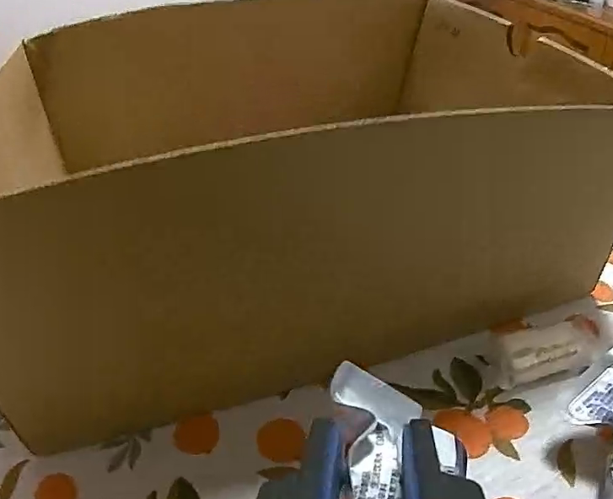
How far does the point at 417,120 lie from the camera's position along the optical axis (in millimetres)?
152

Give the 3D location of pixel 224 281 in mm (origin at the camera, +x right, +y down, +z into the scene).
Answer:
(-27, 10, 167)

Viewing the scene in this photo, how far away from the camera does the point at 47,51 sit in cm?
29.9

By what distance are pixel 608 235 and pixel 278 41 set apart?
0.829ft

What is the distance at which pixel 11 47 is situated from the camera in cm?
160.2

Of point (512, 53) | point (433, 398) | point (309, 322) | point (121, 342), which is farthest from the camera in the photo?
point (512, 53)

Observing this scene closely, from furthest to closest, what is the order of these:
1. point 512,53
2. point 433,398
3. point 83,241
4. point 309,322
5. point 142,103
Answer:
1. point 142,103
2. point 512,53
3. point 433,398
4. point 309,322
5. point 83,241

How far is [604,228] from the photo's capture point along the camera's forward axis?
0.740ft

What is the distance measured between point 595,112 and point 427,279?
96 mm

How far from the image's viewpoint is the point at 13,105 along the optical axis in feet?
0.825

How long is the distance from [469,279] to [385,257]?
4.9cm

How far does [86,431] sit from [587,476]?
0.209 m

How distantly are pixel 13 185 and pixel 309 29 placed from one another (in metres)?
0.228

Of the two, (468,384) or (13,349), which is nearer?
(13,349)

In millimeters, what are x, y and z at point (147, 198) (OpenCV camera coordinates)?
(-44, -14, 139)

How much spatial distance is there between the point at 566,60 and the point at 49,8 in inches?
75.16

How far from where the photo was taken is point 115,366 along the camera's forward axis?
0.573 feet

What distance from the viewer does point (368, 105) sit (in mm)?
401

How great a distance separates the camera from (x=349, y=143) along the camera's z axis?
0.493 feet

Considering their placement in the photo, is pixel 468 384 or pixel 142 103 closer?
pixel 468 384

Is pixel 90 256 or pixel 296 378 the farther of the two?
pixel 296 378

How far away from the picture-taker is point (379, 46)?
0.374 m

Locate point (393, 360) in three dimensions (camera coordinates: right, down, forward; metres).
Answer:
(0.039, 0.051, 0.231)
